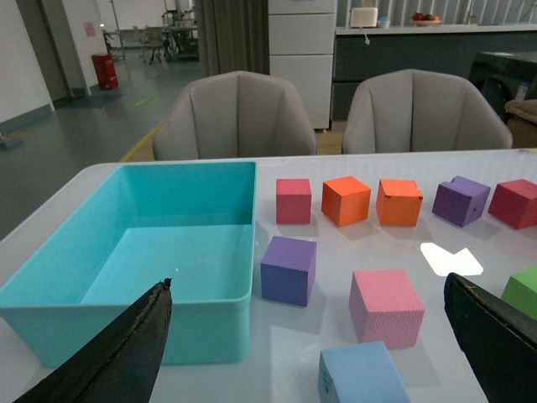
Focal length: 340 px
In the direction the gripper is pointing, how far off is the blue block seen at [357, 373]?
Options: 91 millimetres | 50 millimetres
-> 91 millimetres
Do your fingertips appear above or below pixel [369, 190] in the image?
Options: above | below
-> below
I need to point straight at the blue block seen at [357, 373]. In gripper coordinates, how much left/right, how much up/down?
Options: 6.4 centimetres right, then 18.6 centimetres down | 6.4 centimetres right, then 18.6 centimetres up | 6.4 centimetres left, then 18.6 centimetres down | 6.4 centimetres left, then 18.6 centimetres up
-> 6.4 centimetres right, then 18.6 centimetres down
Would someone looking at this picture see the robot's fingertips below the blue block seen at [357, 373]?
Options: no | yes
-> no
